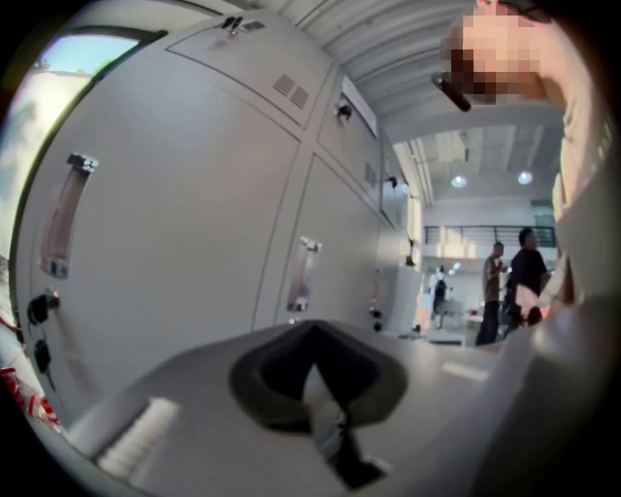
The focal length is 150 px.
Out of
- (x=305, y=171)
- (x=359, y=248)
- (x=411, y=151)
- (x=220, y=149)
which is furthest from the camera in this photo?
(x=411, y=151)

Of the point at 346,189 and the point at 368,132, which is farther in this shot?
the point at 368,132

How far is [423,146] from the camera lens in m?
3.184

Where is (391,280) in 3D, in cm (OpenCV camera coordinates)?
(31.8, 12.9, 53.6)

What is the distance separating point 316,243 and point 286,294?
9.2cm

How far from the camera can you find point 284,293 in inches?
7.59

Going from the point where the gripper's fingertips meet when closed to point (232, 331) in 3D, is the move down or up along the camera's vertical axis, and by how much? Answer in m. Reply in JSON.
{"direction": "down", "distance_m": 0.043}

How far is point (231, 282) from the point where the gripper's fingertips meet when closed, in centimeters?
10.2

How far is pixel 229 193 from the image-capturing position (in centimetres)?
14.0

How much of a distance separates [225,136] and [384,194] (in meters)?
0.477

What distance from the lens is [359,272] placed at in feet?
1.106

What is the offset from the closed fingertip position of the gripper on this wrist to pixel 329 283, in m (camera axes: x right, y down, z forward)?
(0.024, 0.012, 0.148)

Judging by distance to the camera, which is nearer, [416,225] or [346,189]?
[346,189]

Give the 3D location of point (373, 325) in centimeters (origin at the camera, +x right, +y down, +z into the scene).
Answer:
(19.9, 25.4, 42.4)

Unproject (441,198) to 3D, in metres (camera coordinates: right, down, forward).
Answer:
(5.474, -2.100, 4.848)

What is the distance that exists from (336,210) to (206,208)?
21.1 centimetres

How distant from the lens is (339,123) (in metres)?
0.279

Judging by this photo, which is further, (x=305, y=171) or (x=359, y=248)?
(x=359, y=248)

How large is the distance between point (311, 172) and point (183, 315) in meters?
0.255

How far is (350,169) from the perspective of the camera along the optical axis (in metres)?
0.306

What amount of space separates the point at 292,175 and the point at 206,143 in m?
0.117

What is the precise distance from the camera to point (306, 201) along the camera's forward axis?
21.6 cm

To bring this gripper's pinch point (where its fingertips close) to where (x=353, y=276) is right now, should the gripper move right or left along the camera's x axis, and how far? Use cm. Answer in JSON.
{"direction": "right", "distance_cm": 8.6}

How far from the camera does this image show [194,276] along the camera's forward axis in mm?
119

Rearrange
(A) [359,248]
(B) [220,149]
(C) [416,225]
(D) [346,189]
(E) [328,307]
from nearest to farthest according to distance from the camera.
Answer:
(B) [220,149] → (E) [328,307] → (D) [346,189] → (A) [359,248] → (C) [416,225]

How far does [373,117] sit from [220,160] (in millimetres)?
613

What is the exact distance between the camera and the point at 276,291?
7.24 inches
